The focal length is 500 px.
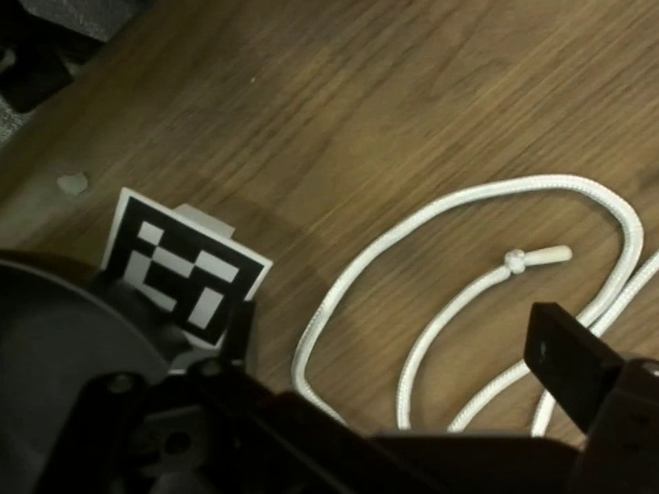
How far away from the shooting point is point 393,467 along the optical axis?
0.077 m

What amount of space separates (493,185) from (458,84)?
0.047m

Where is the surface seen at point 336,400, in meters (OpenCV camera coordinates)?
(0.003, 0.078, 0.257)

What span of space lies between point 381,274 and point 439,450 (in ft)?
0.491

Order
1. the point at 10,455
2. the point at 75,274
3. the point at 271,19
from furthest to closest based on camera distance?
the point at 10,455 → the point at 271,19 → the point at 75,274

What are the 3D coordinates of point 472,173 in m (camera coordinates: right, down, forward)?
(0.064, -0.033, 0.231)

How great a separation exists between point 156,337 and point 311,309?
8.2 centimetres

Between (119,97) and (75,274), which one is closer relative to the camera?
(75,274)

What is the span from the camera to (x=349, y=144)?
8.87 inches

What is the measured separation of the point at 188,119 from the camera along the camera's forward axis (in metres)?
0.218

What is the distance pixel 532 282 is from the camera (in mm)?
246

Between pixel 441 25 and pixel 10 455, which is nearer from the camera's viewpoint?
pixel 441 25

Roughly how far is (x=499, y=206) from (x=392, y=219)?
4.9 centimetres

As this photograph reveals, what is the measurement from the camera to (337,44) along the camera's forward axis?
0.215 m

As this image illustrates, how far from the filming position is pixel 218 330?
23.2cm

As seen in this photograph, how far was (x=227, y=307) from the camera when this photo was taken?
0.223 metres

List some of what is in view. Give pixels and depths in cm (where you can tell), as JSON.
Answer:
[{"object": "black-and-white square tag", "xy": [191, 276], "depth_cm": 21.5}, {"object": "ropes", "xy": [464, 298]}]

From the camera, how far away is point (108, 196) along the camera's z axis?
0.739 feet
